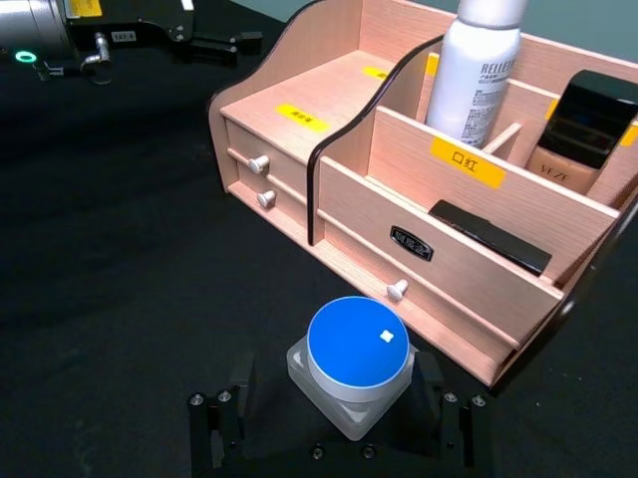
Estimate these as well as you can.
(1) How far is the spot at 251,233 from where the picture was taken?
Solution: The range from the camera to the spot at 251,233 is 13.1 inches.
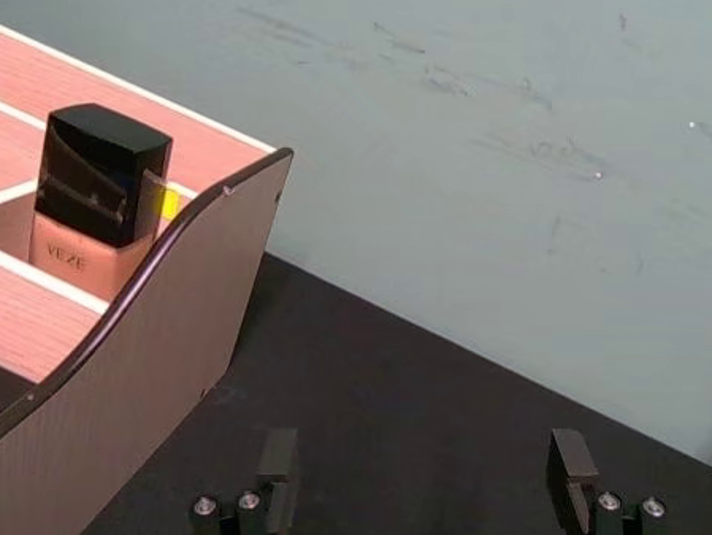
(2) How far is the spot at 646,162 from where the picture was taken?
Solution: The range from the camera to the spot at 646,162 is 15.3 inches.
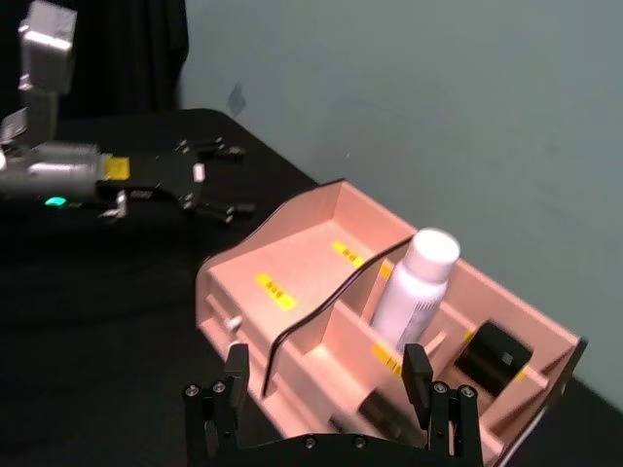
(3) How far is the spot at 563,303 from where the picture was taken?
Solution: The range from the camera to the spot at 563,303 is 17.9 inches.
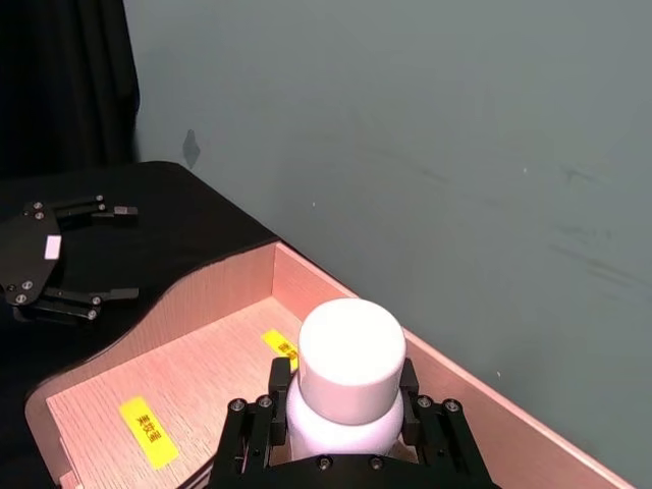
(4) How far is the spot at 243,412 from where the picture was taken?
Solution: The range from the camera to the spot at 243,412 is 5.3 inches.
